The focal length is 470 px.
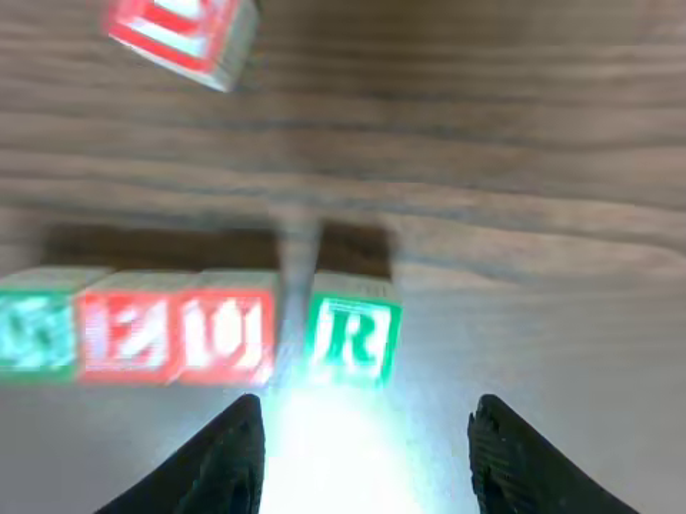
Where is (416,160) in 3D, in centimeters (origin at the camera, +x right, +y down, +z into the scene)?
(2.7, -3.6, 17.1)

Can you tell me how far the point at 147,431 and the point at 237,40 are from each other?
0.150 metres

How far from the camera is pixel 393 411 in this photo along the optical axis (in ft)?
0.618

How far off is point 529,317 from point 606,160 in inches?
2.66

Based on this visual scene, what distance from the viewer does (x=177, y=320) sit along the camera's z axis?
14.8 cm

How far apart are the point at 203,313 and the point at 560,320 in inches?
5.39

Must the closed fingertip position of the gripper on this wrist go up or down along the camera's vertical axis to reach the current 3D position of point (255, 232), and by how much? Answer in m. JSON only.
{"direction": "up", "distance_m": 0.043}

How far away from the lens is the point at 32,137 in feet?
0.544

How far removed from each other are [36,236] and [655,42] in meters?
0.238

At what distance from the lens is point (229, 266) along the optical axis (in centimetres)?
17.6

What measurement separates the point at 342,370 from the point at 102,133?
0.118m

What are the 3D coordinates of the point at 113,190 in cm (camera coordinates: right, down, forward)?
(-8.2, -2.4, 17.0)

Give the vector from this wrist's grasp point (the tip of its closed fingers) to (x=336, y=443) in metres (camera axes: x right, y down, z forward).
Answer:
(-0.006, 0.043, 0.095)

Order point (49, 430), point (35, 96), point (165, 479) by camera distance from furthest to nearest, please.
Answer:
point (49, 430), point (35, 96), point (165, 479)

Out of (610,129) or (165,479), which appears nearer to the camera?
(165,479)

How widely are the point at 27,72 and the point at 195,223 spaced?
75mm

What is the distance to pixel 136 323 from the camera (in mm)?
148

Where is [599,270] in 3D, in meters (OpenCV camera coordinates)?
(0.103, 0.005, 0.180)

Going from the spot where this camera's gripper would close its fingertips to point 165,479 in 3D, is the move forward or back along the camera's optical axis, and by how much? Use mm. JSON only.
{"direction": "back", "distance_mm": 32}

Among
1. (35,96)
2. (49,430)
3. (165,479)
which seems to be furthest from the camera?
(49,430)

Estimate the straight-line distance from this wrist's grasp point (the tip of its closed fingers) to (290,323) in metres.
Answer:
0.089

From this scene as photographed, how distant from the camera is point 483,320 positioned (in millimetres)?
182

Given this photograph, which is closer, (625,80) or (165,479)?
(165,479)

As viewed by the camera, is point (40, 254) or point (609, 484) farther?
point (609, 484)

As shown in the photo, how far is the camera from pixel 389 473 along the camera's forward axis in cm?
19.3

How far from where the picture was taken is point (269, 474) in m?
0.192

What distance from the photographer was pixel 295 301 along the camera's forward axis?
17.9 cm
